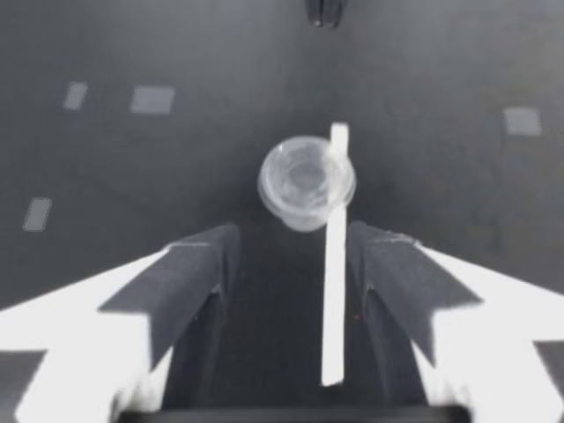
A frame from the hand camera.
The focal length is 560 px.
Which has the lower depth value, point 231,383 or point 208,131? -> point 231,383
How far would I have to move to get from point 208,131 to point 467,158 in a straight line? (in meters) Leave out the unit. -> 0.145
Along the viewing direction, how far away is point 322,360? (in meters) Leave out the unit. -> 0.255
